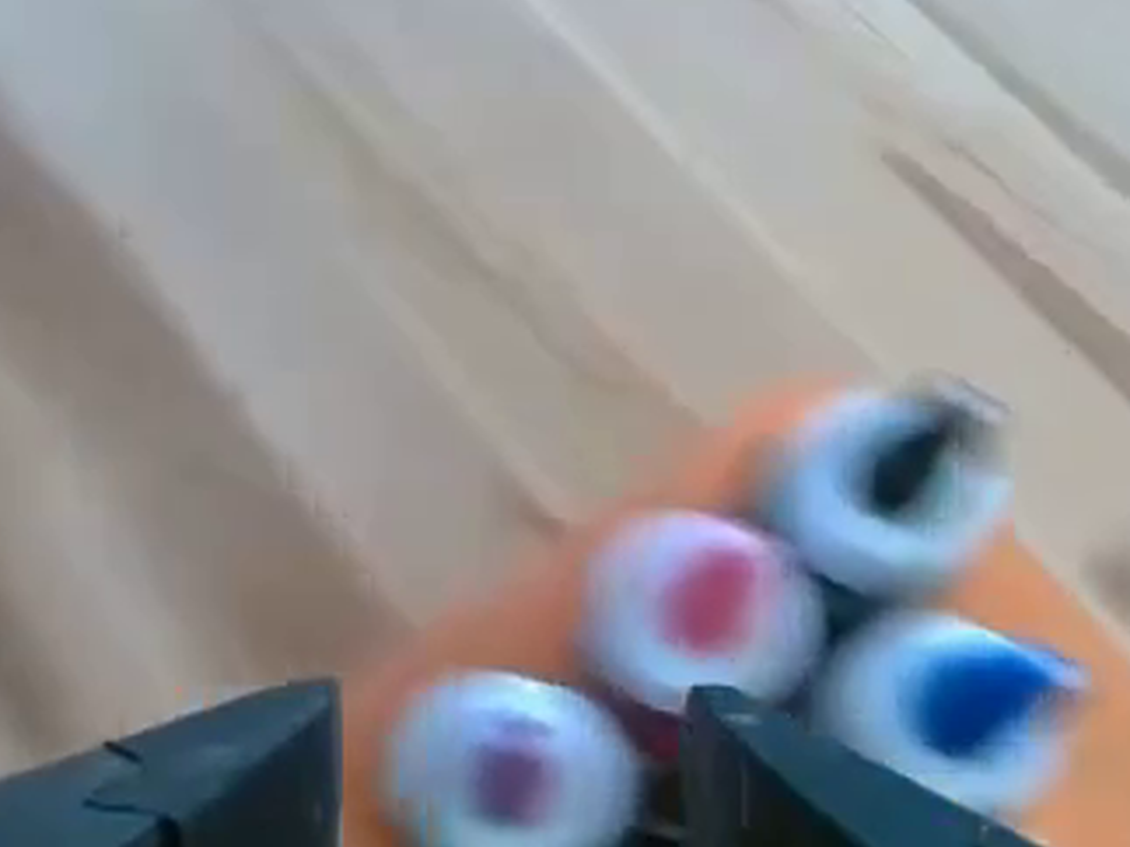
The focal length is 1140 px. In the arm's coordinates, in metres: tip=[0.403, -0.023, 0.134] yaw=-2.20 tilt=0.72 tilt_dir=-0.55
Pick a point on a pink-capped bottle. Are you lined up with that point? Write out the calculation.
Pink-capped bottle: pixel (512, 771)
Where the gripper would land if lowered straight down: (526, 792)
Offset right in the image ≈ -0.002 m
Offset up in the image ≈ 0.002 m
Image right, in the arm's axes = (cos(yaw), sin(yaw)) = (cos(-2.20), sin(-2.20)) = (-0.589, -0.808)
Image up, in the arm's axes = (-sin(yaw), cos(yaw)) = (0.808, -0.589)
Move = offset right × image right + offset up × image up = -0.002 × (-0.589, -0.808) + 0.002 × (0.808, -0.589) = (0.003, 0.000) m
Goal = tip + move = (0.403, -0.023) + (0.003, 0.000) = (0.406, -0.023) m
Distance to move = √(0.003² + 0.000²) = 0.003 m
Lined up (within 0.02 m)? 0.003 < 0.02, so yes
